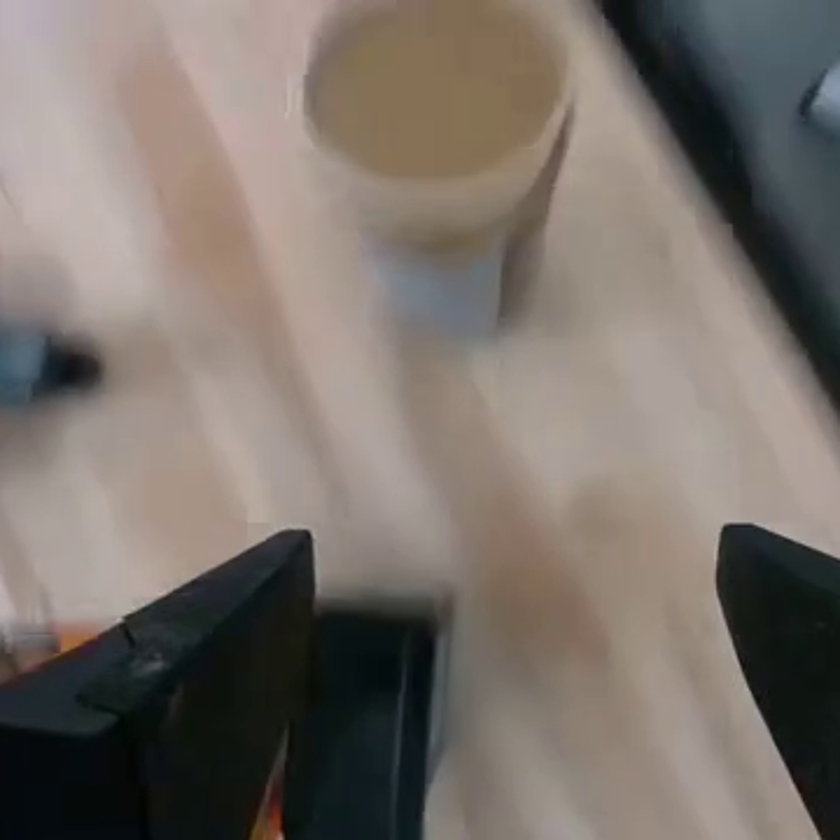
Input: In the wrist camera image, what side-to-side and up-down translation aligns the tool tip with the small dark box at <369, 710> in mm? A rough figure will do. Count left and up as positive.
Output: [25, -59]
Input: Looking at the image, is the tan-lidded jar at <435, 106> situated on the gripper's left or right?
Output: left
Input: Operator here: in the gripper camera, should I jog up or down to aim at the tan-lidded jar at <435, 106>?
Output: up
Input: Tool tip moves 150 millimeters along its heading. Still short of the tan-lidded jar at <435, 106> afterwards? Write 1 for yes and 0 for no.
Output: 0
